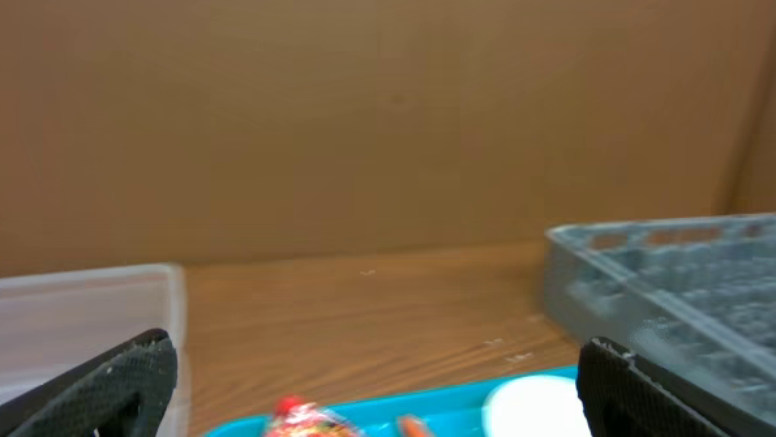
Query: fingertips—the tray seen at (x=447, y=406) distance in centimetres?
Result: I'd put it at 32.6 cm.
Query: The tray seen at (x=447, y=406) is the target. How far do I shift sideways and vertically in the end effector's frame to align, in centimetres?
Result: To center the tray seen at (x=447, y=406) on the tool axis, the gripper moves 6.3 cm to the right and 25.8 cm down.
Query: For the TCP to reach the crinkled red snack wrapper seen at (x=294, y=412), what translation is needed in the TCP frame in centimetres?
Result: Approximately 6.6 cm to the left, 22.1 cm down and 15.4 cm forward.
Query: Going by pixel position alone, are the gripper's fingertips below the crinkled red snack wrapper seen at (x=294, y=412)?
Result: No.
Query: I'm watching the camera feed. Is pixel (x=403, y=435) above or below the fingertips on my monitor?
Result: In the image, pixel (x=403, y=435) is below the fingertips.
